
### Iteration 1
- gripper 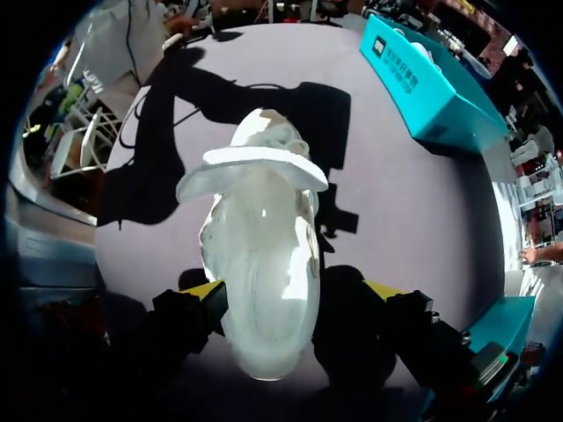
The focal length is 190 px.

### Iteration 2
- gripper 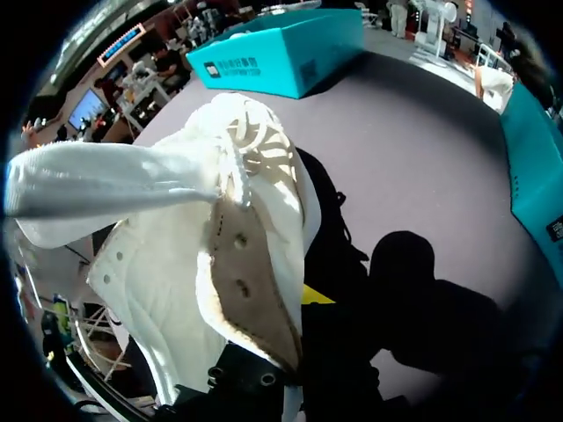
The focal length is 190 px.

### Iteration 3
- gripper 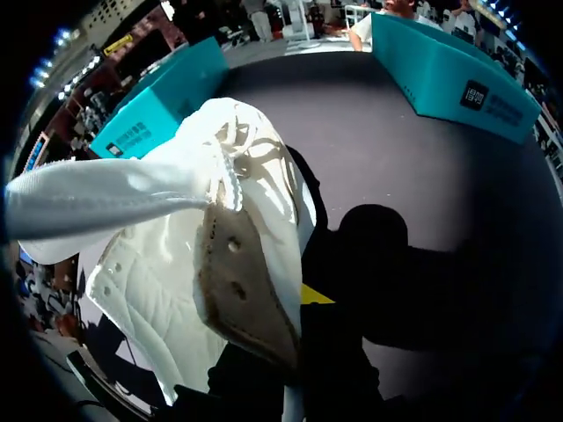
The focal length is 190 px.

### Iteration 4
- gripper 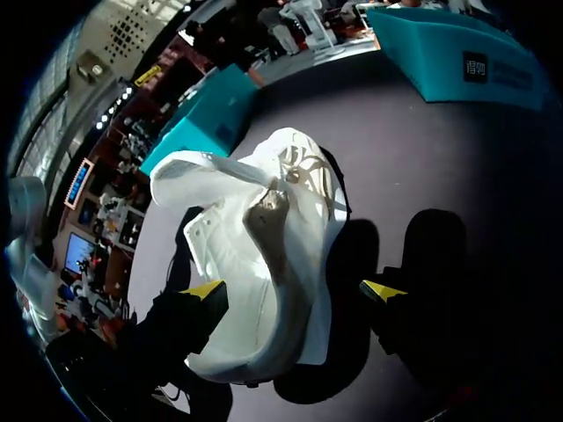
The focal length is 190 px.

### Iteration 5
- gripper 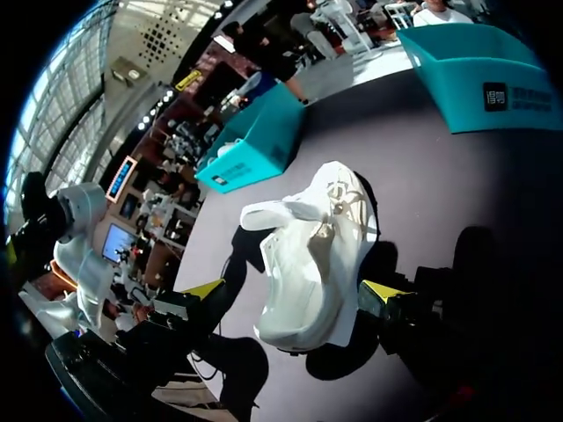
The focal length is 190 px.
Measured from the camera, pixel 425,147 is 244 mm away.
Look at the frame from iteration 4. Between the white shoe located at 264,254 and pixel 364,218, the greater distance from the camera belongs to pixel 364,218.
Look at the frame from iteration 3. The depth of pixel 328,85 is 278 mm.
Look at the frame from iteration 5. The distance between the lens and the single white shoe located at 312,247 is 175 mm.
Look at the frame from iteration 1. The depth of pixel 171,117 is 266 mm.
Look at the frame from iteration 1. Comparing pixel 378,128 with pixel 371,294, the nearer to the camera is pixel 371,294.
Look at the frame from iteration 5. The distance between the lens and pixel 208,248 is 596 mm.
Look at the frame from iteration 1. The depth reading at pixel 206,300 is 77 mm.
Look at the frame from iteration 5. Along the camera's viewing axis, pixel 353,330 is 206 mm out.
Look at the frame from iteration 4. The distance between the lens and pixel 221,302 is 95 mm.
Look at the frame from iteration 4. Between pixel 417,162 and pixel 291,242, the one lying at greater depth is pixel 417,162.
